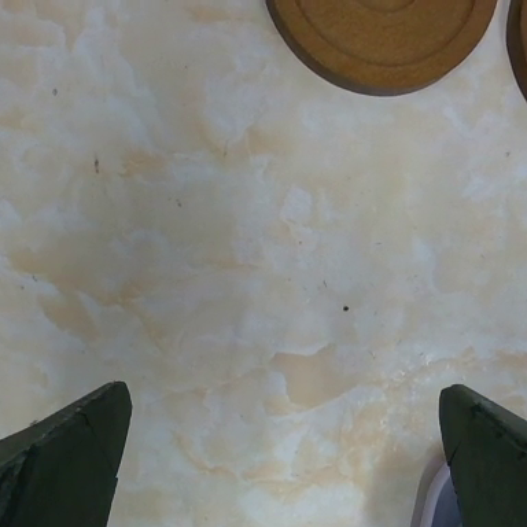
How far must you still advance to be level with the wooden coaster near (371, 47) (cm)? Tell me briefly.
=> It's 16.9 centimetres.
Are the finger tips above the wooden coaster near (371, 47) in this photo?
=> No.
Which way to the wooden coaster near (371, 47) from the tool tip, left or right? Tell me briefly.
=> For the wooden coaster near (371, 47), it's right.
